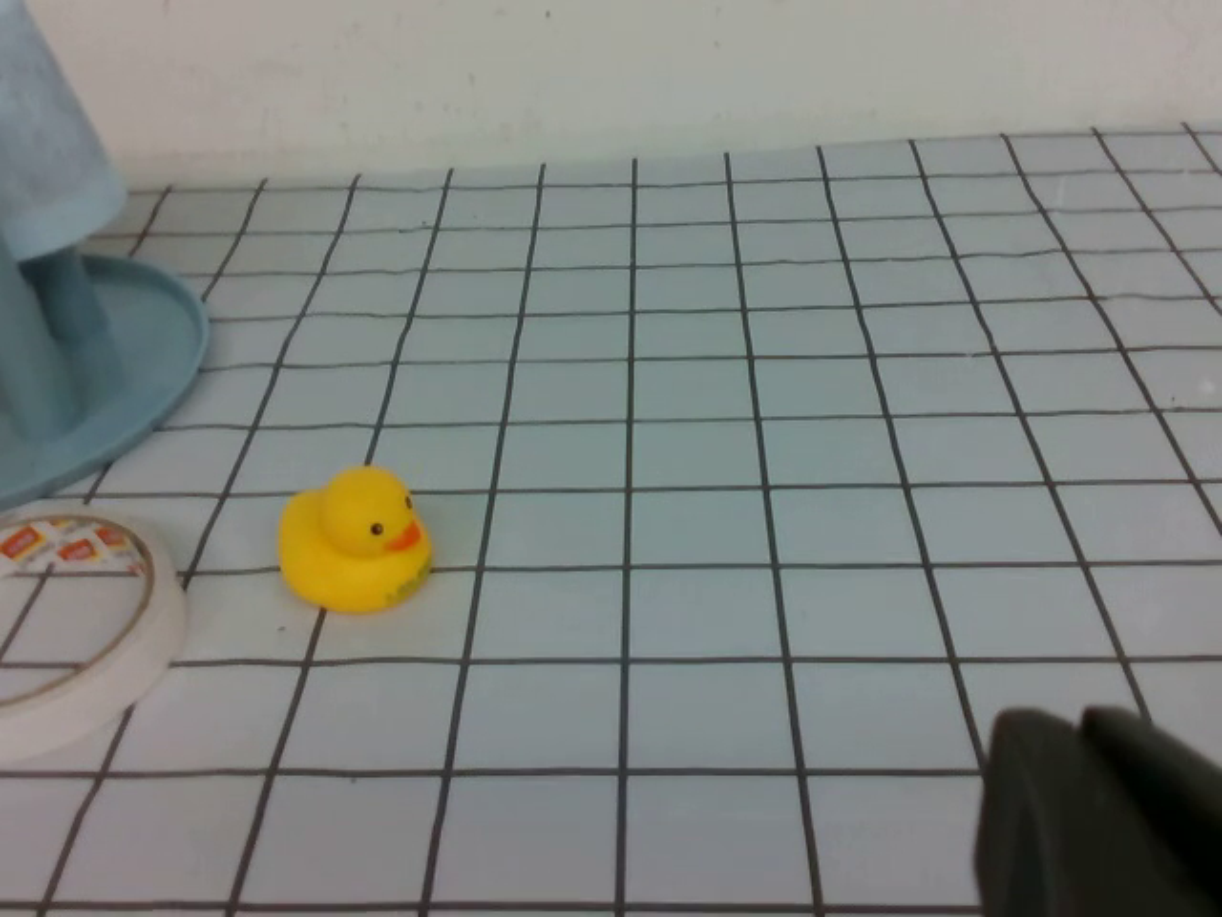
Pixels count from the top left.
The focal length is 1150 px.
Q: I'd like to know the width of the toy duck seen at column 354, row 539.
A: Around 3.9 cm, I'd say.
